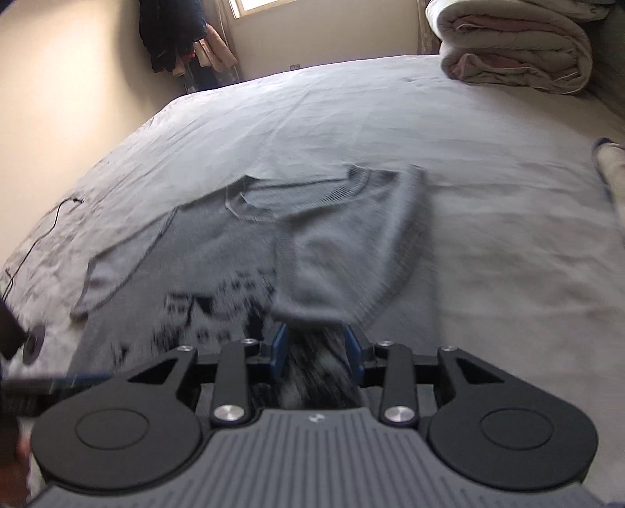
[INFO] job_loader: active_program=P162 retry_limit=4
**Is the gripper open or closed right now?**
The gripper is open.

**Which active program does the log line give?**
It gives P162.

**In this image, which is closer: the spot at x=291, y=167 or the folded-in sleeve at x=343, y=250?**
the folded-in sleeve at x=343, y=250

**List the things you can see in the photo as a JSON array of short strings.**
["grey shirt with a dark print", "bed with a pale sheet", "rolled-up blanket", "black and grey gripper with blue tips", "hanging clothes", "thin dark cable", "wall", "part of a window"]

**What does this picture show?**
A gripper with two jaws is held over a partly folded grey shirt lying on a bed with a pale sheet.

